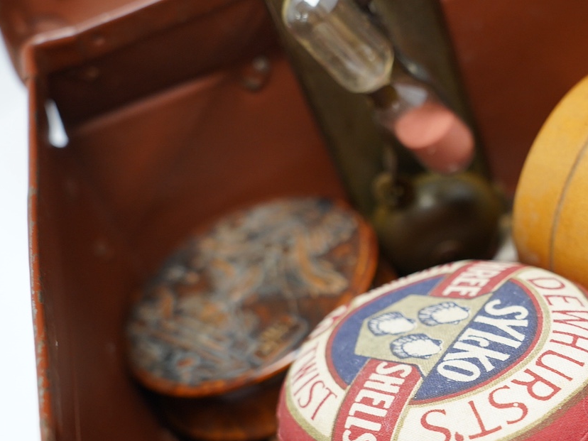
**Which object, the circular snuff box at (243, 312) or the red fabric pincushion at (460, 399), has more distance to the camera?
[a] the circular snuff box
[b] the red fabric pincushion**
a

